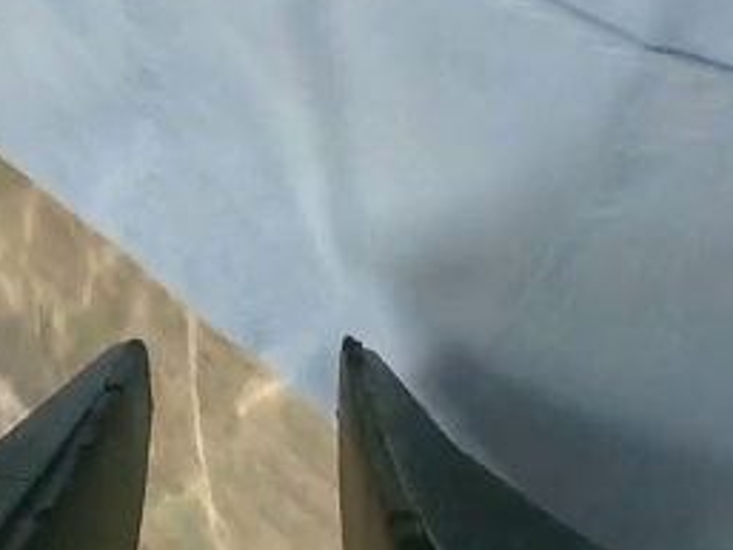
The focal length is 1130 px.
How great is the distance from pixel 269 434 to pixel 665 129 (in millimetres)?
135

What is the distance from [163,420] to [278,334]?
0.293 ft

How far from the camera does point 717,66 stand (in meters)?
0.110

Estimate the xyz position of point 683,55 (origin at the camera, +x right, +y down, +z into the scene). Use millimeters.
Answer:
(31, -22, 111)

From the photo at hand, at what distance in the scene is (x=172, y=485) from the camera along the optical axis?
0.959 ft

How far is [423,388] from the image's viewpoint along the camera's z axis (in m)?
0.172

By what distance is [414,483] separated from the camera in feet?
0.317

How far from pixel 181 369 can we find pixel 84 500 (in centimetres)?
14.6

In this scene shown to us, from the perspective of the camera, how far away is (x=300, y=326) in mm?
193

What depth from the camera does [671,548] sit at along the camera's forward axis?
0.143 metres

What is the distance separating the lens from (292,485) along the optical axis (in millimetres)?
235

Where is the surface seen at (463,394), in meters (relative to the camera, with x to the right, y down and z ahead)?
(0.014, 0.017, 0.164)

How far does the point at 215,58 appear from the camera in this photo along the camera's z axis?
0.578 ft

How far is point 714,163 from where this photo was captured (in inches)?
4.54

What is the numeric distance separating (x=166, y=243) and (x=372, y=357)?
0.293 feet

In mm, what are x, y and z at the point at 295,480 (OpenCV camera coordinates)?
(-15, 42, 232)
